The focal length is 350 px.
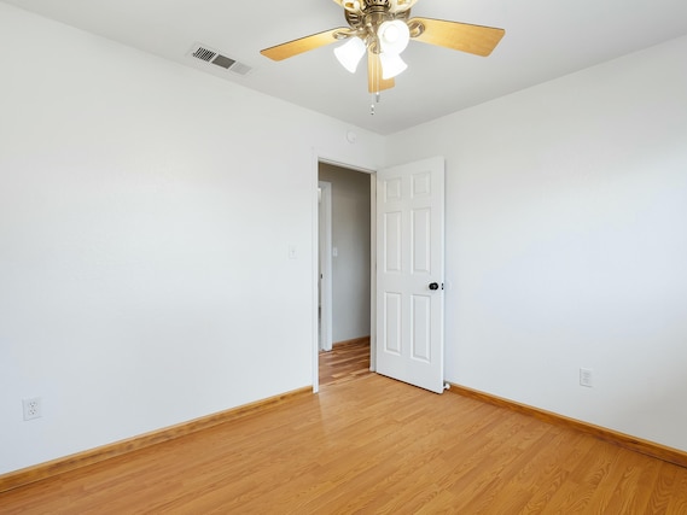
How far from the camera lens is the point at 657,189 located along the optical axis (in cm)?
199

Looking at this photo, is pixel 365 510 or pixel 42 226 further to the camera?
pixel 42 226

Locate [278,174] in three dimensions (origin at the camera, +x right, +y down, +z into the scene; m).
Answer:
(-0.52, -0.67, 2.82)

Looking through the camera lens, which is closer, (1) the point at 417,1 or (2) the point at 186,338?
(1) the point at 417,1

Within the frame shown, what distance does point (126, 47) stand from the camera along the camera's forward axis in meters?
2.15

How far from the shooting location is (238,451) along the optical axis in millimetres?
2140

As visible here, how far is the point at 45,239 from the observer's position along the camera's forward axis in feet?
6.29

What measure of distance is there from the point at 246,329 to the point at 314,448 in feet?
3.18

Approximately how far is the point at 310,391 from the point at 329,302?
146 cm

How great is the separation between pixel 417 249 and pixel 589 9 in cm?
195

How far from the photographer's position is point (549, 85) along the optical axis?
2.42m

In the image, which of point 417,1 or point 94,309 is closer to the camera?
point 417,1

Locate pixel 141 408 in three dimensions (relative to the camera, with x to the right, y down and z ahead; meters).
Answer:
(-1.24, 0.93, 2.19)

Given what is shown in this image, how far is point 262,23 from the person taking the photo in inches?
73.7

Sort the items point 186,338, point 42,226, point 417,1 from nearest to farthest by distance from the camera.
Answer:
1. point 417,1
2. point 42,226
3. point 186,338

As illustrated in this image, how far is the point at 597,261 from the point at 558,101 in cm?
115

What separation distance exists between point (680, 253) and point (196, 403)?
10.4ft

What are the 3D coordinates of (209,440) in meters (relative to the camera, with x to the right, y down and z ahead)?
(-0.86, 1.19, 2.27)

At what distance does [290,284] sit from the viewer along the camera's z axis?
2.89 m

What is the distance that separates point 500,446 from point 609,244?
147 cm

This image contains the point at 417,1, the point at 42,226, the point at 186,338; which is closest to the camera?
the point at 417,1

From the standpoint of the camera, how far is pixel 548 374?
2.44 metres

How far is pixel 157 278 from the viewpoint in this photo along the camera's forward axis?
2257 millimetres
